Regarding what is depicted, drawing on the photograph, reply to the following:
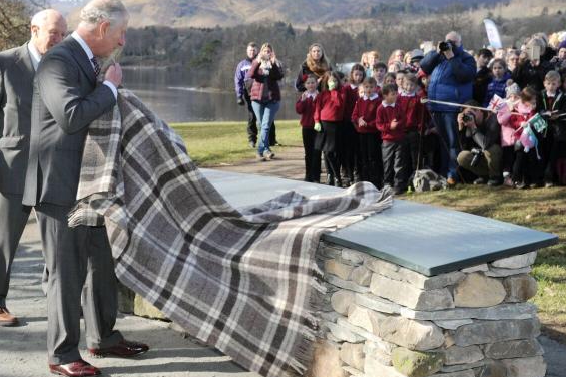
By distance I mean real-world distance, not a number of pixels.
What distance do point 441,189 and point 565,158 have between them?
5.12ft

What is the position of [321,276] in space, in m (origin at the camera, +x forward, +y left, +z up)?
(4.73, -0.20, -0.46)

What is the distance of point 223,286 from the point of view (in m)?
5.02

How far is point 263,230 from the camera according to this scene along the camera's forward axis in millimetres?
4966

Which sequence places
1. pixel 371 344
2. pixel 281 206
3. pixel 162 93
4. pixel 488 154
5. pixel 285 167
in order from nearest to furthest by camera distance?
pixel 371 344 → pixel 281 206 → pixel 488 154 → pixel 285 167 → pixel 162 93

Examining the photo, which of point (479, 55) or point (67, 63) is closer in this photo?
point (67, 63)

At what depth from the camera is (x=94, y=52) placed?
4.87 meters

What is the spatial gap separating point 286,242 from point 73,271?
1.19m

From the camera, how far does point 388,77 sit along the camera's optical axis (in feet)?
40.1

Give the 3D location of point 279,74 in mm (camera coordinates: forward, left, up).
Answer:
(15106, 51, 1903)

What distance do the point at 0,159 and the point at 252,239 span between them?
198 cm

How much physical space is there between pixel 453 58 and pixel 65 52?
7889 millimetres

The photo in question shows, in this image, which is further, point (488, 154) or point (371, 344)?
point (488, 154)

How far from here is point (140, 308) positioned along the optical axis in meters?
6.31

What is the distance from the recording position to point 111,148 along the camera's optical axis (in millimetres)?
4844

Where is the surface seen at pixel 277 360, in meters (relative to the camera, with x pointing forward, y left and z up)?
(4.86, 0.03, -0.93)

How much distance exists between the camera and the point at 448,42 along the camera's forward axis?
11730 millimetres

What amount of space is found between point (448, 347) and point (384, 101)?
296 inches

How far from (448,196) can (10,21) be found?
69.6 feet

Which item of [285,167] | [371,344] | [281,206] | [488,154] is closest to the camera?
[371,344]

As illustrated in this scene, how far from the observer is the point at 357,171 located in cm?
1240

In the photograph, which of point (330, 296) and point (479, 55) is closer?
point (330, 296)

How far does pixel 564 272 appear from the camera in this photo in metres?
7.61
